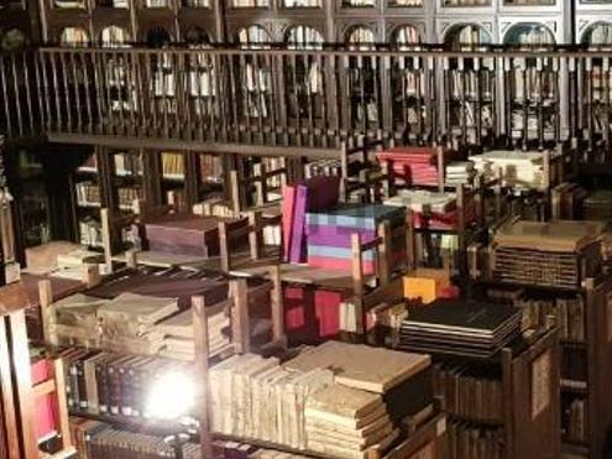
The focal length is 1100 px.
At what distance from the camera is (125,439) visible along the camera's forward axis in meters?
4.97

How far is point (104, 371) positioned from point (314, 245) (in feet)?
4.27

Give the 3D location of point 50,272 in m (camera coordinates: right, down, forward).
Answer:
(-1.35, 0.22, 6.17)

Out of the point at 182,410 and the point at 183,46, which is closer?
the point at 182,410

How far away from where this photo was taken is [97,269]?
5616 mm

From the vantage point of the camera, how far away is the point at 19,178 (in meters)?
11.6

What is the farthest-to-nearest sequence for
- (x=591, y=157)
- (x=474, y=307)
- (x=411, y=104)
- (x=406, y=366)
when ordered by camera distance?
(x=411, y=104) → (x=591, y=157) → (x=474, y=307) → (x=406, y=366)

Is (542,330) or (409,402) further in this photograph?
(542,330)

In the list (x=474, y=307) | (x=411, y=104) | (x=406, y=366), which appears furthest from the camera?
(x=411, y=104)

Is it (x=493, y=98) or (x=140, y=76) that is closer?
(x=493, y=98)

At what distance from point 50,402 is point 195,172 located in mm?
6086

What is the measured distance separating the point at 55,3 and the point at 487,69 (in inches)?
209

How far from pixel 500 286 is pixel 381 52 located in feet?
10.9

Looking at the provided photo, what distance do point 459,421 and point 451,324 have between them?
0.47 meters

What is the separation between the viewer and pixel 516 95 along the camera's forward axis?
8760mm

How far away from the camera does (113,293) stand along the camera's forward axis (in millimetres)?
5405

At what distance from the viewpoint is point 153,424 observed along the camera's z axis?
194 inches

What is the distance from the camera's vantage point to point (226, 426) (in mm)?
4573

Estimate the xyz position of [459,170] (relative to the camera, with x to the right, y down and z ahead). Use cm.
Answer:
(100, -39, 711)

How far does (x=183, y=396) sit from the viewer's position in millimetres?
4522

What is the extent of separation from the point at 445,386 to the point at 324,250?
1070 millimetres

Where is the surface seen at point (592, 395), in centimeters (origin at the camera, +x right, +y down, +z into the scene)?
(152, 89, 575)

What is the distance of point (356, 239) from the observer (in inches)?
204
